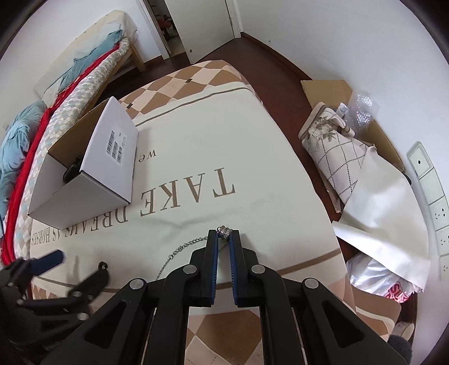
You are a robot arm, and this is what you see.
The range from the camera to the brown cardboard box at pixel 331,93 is 0.467 m.
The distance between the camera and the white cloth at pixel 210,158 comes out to 0.170 m.
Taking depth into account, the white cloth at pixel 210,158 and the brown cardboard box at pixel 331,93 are 0.603 m apart.
